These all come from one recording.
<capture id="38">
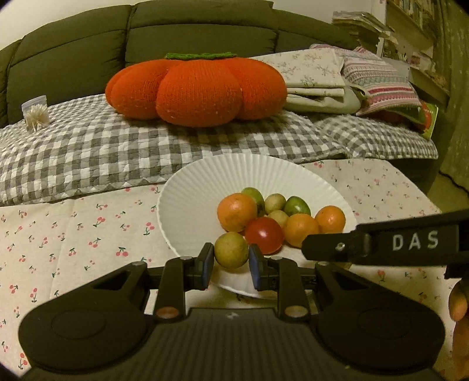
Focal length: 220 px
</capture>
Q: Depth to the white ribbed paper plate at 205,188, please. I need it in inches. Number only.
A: 10
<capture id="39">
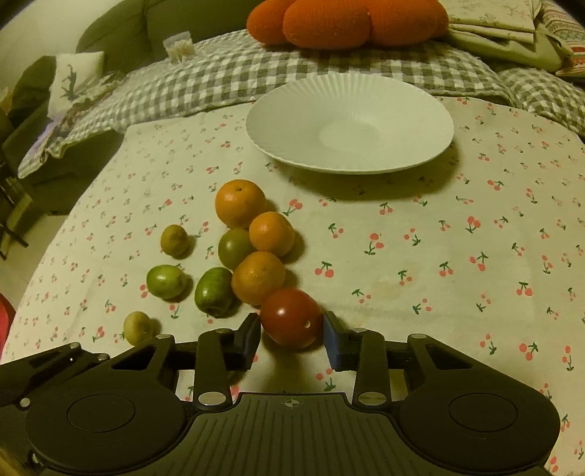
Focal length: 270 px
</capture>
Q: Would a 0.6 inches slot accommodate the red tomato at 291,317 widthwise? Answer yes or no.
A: No.
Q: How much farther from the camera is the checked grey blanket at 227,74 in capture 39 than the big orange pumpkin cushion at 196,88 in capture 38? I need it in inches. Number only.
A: 4
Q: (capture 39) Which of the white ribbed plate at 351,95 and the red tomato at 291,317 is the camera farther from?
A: white ribbed plate
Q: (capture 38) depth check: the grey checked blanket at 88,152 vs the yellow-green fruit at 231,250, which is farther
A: grey checked blanket
